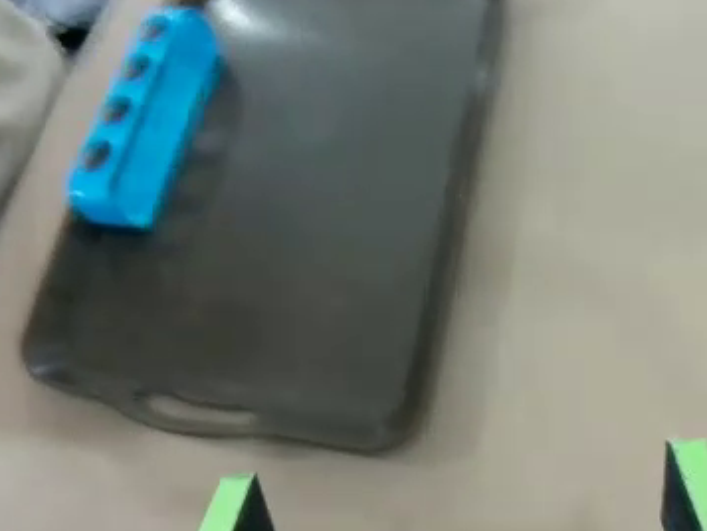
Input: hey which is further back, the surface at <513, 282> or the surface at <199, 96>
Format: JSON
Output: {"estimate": "surface at <199, 96>"}
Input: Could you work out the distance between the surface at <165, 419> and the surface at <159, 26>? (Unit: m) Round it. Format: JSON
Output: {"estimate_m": 0.30}
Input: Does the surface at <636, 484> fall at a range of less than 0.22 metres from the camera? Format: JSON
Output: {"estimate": false}
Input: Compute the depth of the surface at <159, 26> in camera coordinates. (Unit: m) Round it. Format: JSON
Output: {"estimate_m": 0.53}
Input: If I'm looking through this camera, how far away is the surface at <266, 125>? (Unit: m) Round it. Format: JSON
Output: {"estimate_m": 0.53}
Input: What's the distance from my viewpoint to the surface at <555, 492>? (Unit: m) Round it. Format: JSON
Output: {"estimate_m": 0.38}
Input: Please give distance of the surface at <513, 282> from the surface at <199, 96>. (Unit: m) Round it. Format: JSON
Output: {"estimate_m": 0.29}
